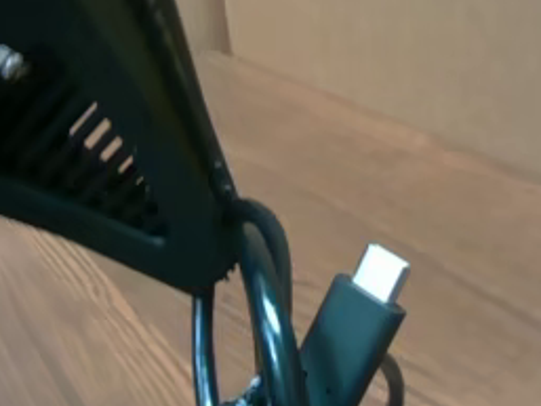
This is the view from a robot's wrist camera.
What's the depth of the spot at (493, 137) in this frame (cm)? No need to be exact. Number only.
67

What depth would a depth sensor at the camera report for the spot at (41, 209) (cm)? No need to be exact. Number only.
15

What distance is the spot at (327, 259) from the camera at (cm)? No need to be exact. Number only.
58

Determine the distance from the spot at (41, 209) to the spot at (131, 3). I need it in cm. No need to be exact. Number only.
5

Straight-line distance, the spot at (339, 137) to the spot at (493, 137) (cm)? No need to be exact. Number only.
18

